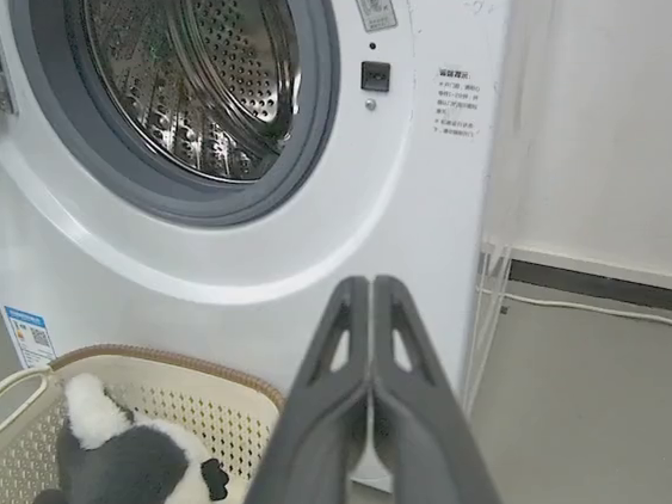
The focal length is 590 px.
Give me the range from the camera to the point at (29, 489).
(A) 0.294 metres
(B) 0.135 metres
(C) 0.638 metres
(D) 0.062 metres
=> C
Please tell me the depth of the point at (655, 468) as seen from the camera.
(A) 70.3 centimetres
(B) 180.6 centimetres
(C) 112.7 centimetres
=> A
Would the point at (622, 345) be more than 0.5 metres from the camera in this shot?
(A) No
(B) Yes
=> B
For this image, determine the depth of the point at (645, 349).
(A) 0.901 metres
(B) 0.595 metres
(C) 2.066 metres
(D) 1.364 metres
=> A
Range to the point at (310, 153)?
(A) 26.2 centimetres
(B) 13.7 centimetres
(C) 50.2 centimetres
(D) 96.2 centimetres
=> C
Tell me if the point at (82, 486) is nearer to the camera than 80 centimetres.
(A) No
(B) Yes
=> B
